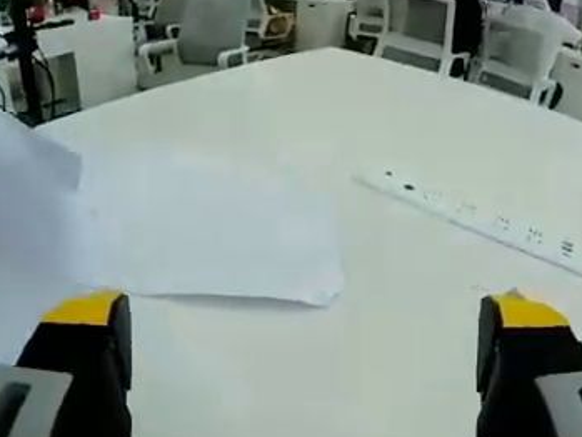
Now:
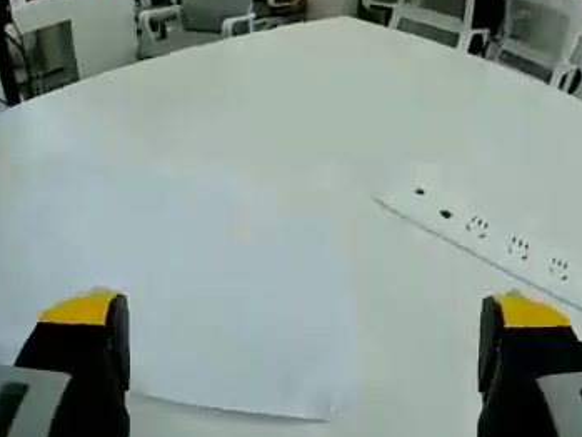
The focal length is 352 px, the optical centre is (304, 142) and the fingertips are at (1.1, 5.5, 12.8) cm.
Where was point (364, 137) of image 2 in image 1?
[351, 140]
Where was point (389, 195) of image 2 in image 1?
[373, 178]
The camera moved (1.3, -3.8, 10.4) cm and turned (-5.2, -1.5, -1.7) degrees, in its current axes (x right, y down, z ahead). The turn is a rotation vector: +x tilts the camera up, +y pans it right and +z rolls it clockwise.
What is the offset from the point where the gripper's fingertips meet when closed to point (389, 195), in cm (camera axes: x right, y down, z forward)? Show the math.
Match in image 1: (373, 178)
Lens distortion: small
Corrected for the turn = (373, 178) rotated by (5.2, 1.5, 1.7) degrees = (382, 148)
Shift in y = 148 - 195 = -47 px
Pixels from centre = 148 - 142 = 6 px
Depth = (focal length × move down - pixels from centre × move ahead) / shift = (352 × (-3.8) - 6 × 10.4) / (-47) = (-1337.6 - 62.4) / (-47) = -1400 / (-47) = 29.8 cm
Right of the camera ≈ 7.4 cm
Down from the camera ≈ 4.6 cm
Offset = (right, down, depth) - fingertips = (7.4, 4.6, 29.8) - (1.1, 5.5, 12.8) = (6.3, -0.9, 17.0) cm
Between the fingers? no
